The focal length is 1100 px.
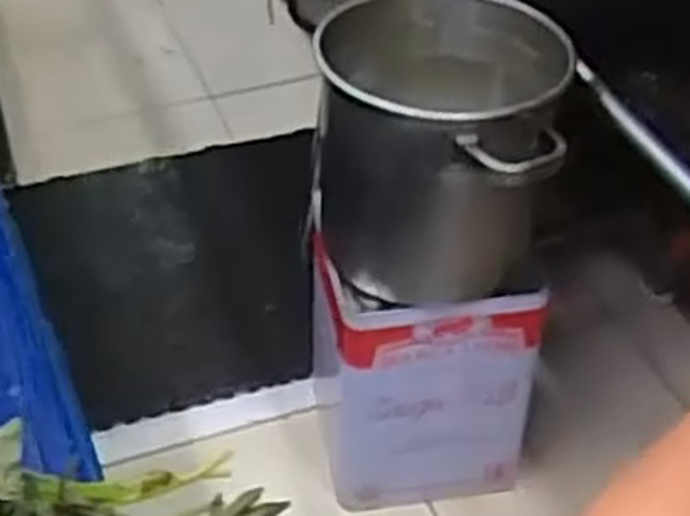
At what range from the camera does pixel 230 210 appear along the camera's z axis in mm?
1876

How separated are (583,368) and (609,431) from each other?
0.341 feet

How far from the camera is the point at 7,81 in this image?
2.116 m

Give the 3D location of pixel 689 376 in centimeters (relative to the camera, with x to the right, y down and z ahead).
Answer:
(53.9, 18.6, 176.9)

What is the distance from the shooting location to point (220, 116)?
208.5 centimetres

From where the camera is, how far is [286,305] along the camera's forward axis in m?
1.745

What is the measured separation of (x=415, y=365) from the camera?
1278mm

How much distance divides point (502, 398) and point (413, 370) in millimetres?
128

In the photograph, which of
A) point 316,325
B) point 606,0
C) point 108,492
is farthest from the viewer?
point 316,325

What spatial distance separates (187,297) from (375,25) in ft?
2.164

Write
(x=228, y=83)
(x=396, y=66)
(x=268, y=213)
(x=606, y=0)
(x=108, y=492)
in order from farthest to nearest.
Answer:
(x=228, y=83)
(x=268, y=213)
(x=606, y=0)
(x=396, y=66)
(x=108, y=492)

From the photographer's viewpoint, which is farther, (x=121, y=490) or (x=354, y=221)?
(x=354, y=221)

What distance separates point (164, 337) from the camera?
5.258 feet

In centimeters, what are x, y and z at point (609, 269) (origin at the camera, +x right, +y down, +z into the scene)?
(40.2, 1.7, 170.2)

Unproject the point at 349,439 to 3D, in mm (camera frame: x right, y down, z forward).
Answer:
(5, 222, 1356)

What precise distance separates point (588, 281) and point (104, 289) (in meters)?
0.733

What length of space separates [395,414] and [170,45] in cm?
115.2

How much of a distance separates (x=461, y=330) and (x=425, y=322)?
0.048 meters

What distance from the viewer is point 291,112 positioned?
2079 millimetres

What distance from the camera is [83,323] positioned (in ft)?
5.142

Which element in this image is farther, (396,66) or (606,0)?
(606,0)

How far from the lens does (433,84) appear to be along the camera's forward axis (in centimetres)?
123.8

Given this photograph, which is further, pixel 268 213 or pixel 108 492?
pixel 268 213
